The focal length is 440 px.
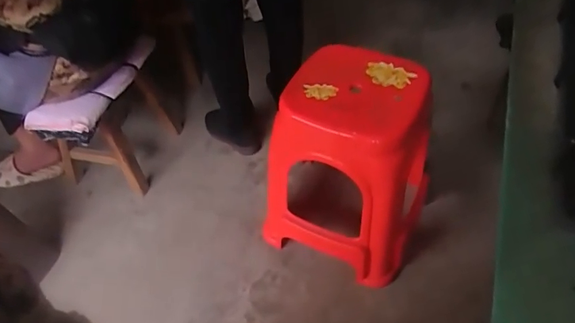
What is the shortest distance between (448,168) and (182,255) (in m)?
0.88

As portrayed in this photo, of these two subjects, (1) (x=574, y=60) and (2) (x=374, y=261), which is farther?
(2) (x=374, y=261)

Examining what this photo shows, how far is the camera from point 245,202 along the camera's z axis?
52.48 inches

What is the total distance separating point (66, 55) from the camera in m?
1.02

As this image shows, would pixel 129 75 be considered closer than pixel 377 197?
No

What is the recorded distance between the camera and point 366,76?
93.7 cm

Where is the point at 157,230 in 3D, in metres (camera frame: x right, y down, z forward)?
(-0.390, 0.207, 1.328)

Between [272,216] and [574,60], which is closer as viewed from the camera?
[574,60]

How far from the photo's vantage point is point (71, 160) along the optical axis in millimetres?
1402

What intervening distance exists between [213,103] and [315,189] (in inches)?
19.71

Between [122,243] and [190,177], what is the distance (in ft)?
0.95

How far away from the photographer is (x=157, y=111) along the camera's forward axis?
1.52m

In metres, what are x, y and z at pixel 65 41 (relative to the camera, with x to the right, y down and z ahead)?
(-0.508, -0.275, 1.015)

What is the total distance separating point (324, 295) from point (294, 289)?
7.8 cm

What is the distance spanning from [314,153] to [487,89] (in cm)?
86.3

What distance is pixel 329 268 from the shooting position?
1.13m

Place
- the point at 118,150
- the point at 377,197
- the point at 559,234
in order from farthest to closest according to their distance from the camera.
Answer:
the point at 118,150
the point at 377,197
the point at 559,234

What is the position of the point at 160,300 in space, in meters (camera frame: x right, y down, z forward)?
(-0.341, 0.374, 1.195)

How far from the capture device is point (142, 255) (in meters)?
1.29

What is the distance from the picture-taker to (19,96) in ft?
3.71

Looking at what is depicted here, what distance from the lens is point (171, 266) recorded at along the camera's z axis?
4.067 feet

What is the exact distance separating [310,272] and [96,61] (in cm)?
74.2

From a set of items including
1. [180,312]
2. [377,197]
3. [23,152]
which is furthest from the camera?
[23,152]
